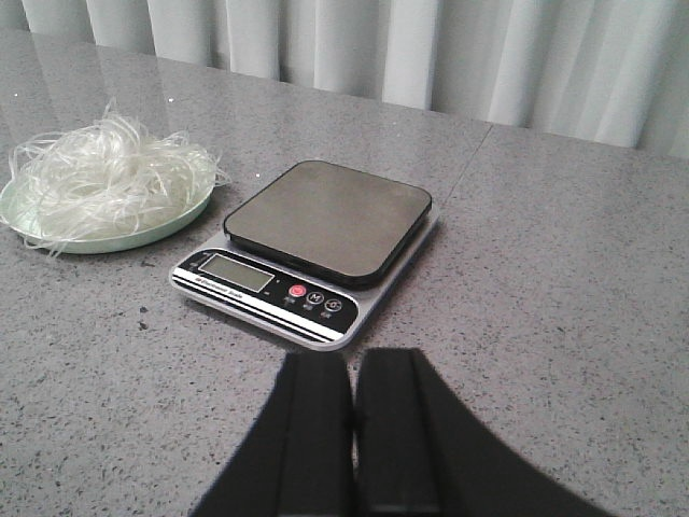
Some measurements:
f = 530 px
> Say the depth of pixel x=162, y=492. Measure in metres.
~0.280 m
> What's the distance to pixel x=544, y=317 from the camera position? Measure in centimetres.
~40.1 cm
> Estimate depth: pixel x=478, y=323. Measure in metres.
~0.392 m
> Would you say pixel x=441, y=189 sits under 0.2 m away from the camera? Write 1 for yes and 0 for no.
0
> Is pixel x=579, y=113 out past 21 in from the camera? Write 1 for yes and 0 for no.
1
